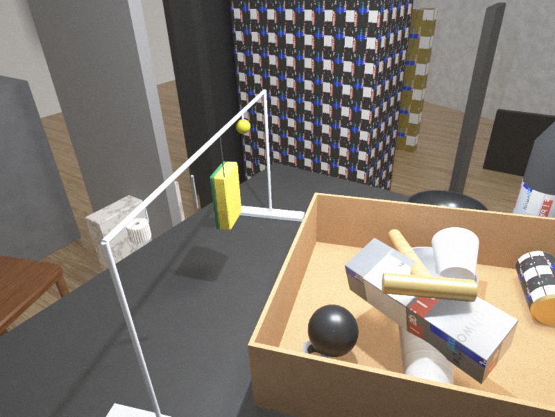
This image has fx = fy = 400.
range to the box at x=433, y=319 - 50 centimeters
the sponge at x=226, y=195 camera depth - 66 centimeters
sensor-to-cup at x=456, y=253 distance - 65 centimeters
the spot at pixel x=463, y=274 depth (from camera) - 64 centimeters
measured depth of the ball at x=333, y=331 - 54 centimeters
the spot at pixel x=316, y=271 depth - 78 centimeters
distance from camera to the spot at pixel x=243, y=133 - 71 centimeters
